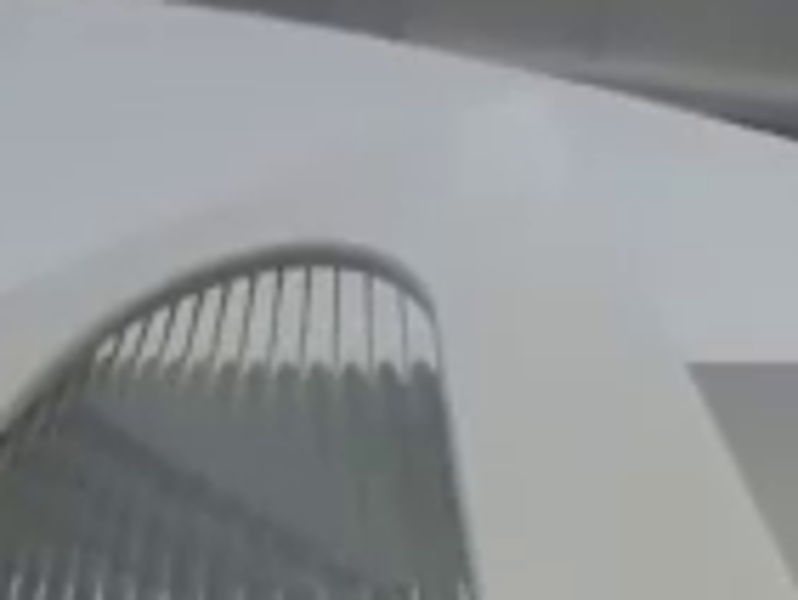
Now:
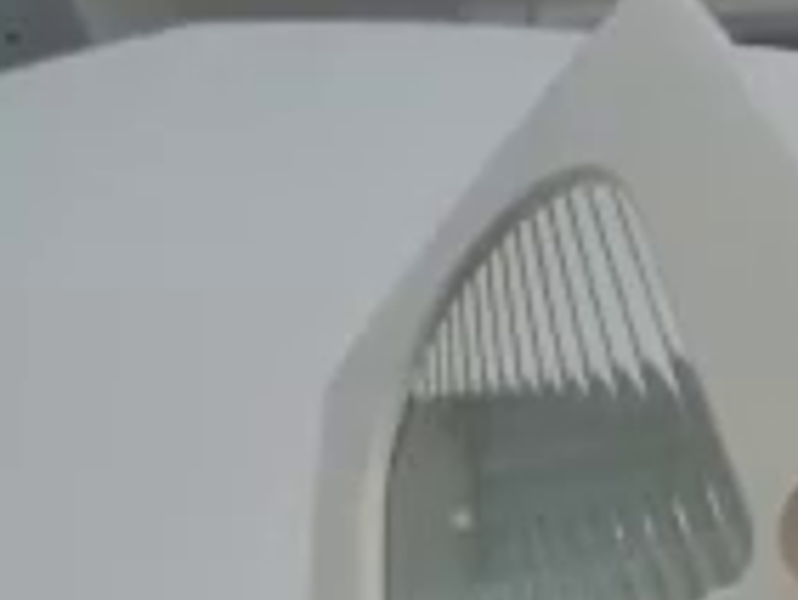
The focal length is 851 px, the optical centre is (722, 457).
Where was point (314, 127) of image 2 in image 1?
[117, 102]
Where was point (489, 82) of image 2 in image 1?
[317, 83]
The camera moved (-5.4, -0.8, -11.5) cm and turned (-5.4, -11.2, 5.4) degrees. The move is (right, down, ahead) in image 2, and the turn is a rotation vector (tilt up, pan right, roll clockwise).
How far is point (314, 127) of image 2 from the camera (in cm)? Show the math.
Match in image 1: (117, 102)
Lens distortion: too large to triangulate
Depth by eye ≈ 125.5 cm
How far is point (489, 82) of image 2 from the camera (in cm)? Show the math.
Match in image 1: (317, 83)
Lens distortion: too large to triangulate
Depth by eye ≈ 136.7 cm
